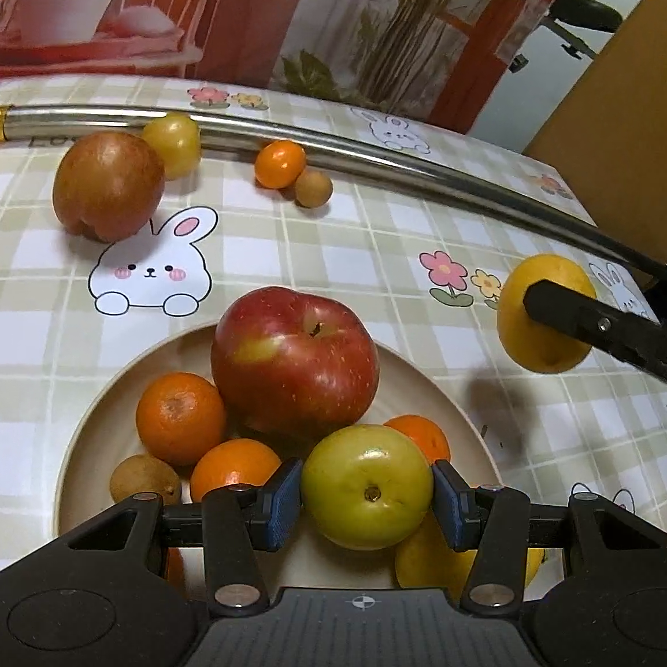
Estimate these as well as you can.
> If the green-yellow apple seen at (367, 481) tows the long metal rod seen at (30, 122) behind it, which way is the pair heading in the image, right or left?
right
> Interpolating halfway from the long metal rod seen at (30, 122) toward the yellow fruit seen at (534, 346), is the new point to the left or right of where you started?
right
> Is the beige plate seen at (104, 440)'s pixel x-coordinate less than half the image width?
yes
> To list the yellow fruit seen at (534, 346) ahead of the green-yellow apple seen at (367, 481) when naming things across the image from one edge to the other, which edge, left or right, do you begin at?
right
